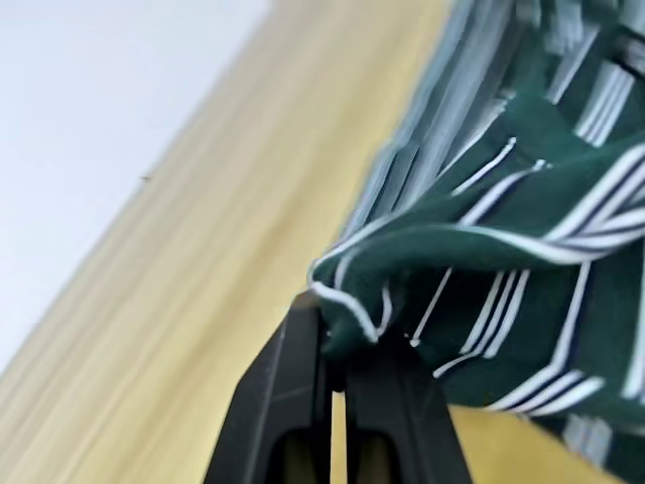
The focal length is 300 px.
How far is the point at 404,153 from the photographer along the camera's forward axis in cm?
22.1

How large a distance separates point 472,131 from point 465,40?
0.082m

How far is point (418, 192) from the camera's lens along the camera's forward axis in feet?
0.645

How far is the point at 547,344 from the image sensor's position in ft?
0.381

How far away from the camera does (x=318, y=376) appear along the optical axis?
0.061 meters

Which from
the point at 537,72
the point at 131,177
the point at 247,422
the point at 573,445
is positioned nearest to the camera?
the point at 247,422

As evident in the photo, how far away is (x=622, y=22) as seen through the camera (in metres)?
0.160

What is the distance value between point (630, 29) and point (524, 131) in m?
0.080

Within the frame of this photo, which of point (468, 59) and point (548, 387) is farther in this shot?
point (468, 59)

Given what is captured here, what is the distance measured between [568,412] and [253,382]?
113 millimetres

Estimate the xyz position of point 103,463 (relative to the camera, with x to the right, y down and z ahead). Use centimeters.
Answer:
(-19.4, 17.4, 26.1)

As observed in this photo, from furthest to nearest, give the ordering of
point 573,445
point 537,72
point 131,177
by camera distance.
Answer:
point 131,177
point 537,72
point 573,445

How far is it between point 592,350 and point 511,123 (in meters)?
0.126

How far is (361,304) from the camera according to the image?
0.067 meters

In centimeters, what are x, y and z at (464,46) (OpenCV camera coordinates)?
(9.6, -15.1, 21.4)

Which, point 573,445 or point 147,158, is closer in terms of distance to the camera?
point 573,445

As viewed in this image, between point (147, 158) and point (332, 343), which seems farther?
point (147, 158)

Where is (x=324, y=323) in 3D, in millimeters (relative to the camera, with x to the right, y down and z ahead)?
(-1, 14, 69)

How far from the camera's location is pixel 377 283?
6.8 cm

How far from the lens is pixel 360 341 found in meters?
0.065

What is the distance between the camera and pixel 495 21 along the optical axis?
20.4 cm

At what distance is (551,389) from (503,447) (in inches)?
1.13
